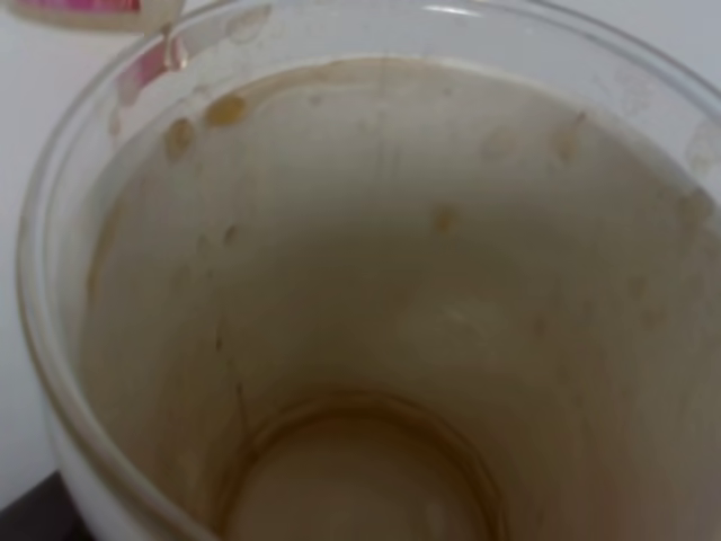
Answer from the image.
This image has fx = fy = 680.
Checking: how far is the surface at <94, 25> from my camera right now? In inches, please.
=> It's roughly 8.9 inches from the lens.
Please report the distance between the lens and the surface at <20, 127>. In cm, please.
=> The surface at <20, 127> sits about 20.1 centimetres away.
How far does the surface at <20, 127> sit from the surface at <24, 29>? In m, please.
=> The distance is about 0.044 metres.
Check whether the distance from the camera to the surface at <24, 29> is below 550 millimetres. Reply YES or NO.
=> YES
